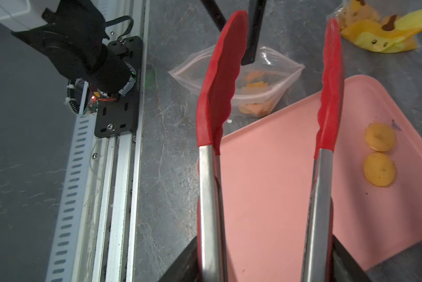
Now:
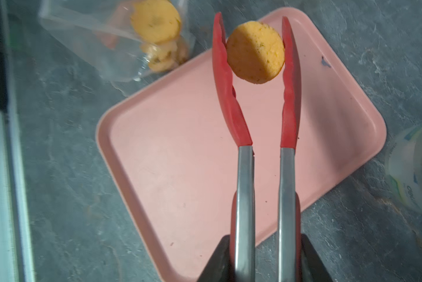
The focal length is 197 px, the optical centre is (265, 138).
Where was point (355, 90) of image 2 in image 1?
out of view
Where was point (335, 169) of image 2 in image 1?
[406, 231]
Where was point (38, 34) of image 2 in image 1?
[164, 80]
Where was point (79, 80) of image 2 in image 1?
[187, 117]
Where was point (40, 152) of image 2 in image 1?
[152, 169]
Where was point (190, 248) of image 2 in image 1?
[259, 279]
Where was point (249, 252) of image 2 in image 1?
moved
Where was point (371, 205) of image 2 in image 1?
out of view
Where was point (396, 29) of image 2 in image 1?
out of view
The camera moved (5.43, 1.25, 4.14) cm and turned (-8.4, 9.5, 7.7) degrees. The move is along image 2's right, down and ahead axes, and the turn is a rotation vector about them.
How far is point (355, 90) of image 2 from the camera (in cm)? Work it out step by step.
Same point in image 1: out of view, so can't triangulate
Depth ≈ 25.6 cm
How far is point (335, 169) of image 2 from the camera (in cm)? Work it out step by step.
Same point in image 1: (406, 231)
Lens distortion: small, but non-square pixels can throw off triangulation
Depth ≈ 24.2 cm
